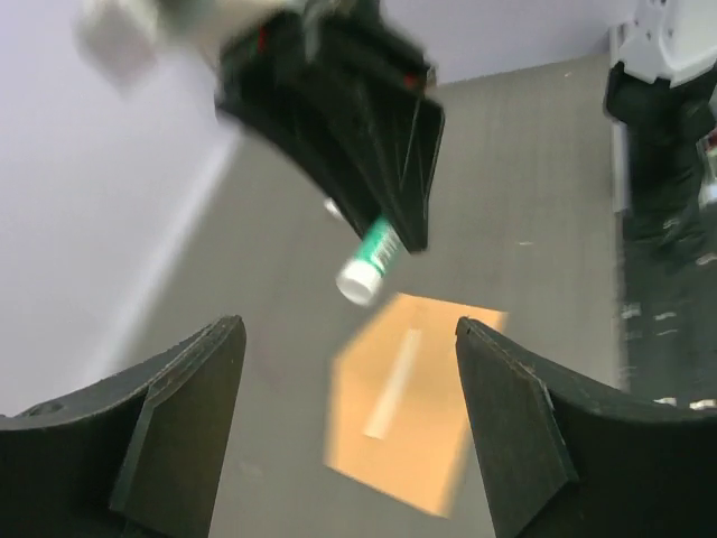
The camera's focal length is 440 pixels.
Report the depth value at the glue stick at [370, 261]. Give it in centimetres. Answer in JSON.
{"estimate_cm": 21}
How much extra distance from the camera does the spot at pixel [114, 155] have compared with the spot at pixel [588, 131], in centimetres? Answer in JSON.
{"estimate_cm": 16}
What depth does the camera see the spot at pixel [341, 312] at, in centimetres? Answer in JSON.
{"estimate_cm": 57}
How far away does the envelope at [403, 420] sit from the point where this was shot, in centimetres? Answer in JSON.
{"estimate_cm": 46}
